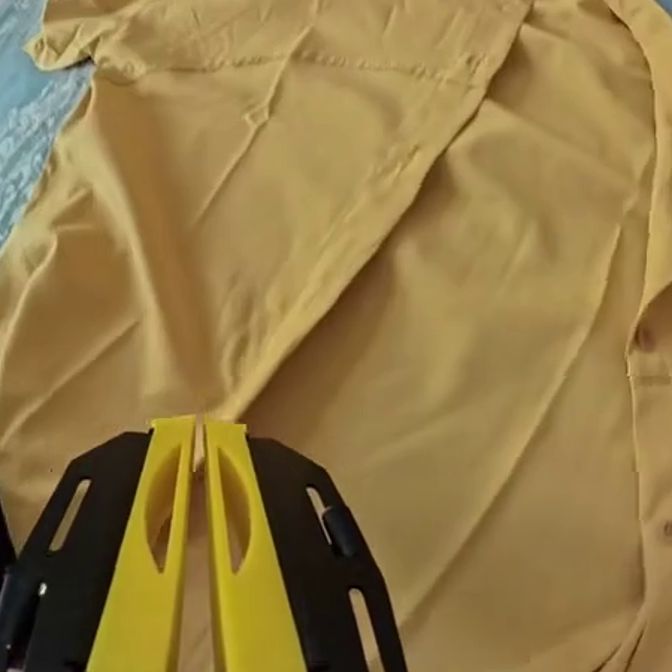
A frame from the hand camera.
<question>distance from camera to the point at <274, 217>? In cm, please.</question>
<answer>30.5 cm.</answer>
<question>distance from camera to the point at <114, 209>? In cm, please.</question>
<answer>32.2 cm.</answer>
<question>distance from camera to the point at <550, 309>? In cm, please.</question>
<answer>25.6 cm.</answer>
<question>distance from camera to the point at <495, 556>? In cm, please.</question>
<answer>22.0 cm.</answer>
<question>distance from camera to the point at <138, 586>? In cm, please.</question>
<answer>5.7 cm.</answer>
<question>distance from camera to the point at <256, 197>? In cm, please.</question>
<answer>31.2 cm.</answer>
